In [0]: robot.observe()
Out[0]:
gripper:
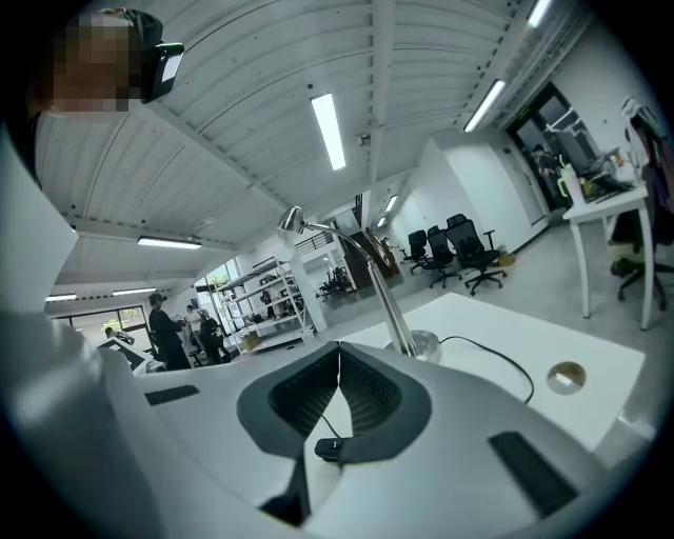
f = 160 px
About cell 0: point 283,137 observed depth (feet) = 5.5
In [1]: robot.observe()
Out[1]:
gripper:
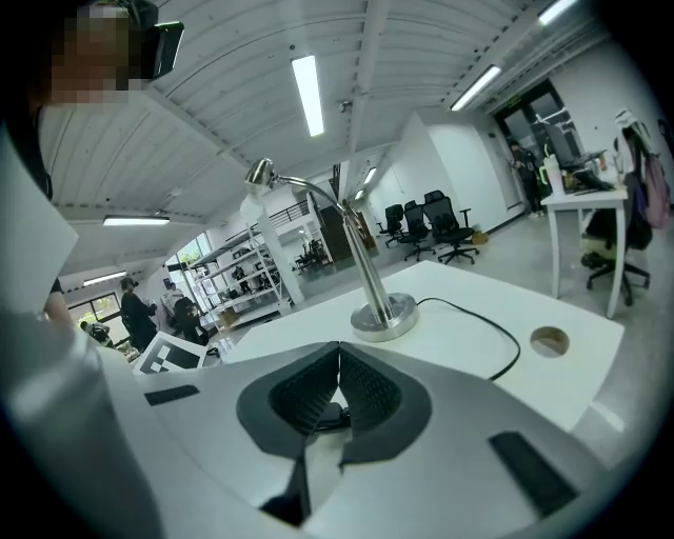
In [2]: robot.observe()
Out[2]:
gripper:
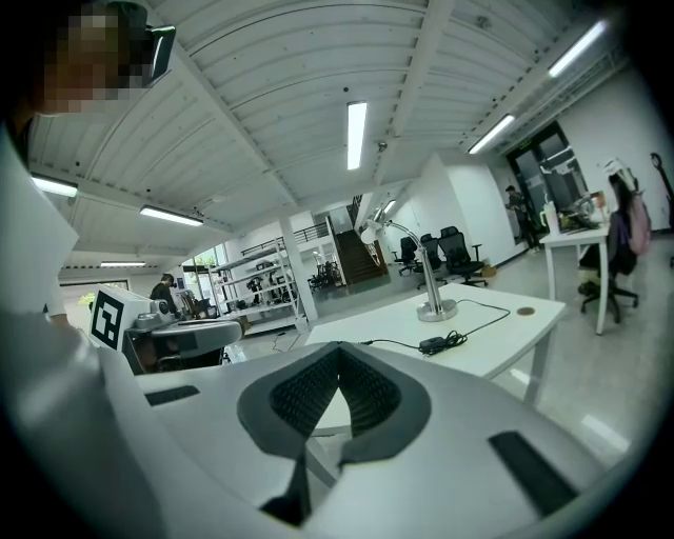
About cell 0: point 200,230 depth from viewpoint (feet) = 8.9
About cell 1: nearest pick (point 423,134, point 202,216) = point 423,134
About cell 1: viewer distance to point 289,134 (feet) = 7.0
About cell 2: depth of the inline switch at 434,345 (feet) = 1.1
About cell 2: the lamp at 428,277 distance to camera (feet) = 1.7
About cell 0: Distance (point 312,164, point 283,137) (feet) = 2.6
